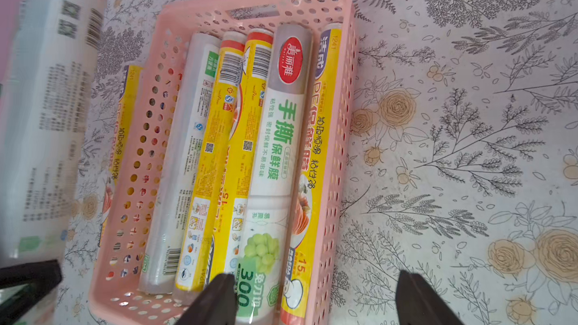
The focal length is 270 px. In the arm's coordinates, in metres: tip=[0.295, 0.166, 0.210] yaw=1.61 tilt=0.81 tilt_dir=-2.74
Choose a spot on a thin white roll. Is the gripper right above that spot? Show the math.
Thin white roll: at (181, 150)
Spot straight below the gripper: (382, 247)
Offset right in the picture: about -0.234 m
Offset up in the picture: about 0.100 m
Picture right, in the arm's axes = (cos(yaw), sin(yaw)) = (cos(1.61), sin(1.61)) = (-0.039, 0.999)
Picture up, in the arm's axes = (-sin(yaw), cos(yaw)) = (-0.999, -0.039)
Move = offset right * picture right + offset up * picture up = -0.234 * (-0.039, 0.999) + 0.100 * (-0.999, -0.039) = (-0.091, -0.238) m
Target = tip + move = (0.295, 0.166) + (-0.091, -0.238) = (0.204, -0.072) m
Length of the move = sqrt((-0.091)^2 + (-0.238)^2) = 0.255 m
Lined up (within 0.02 m)? 0.255 >= 0.02, so no
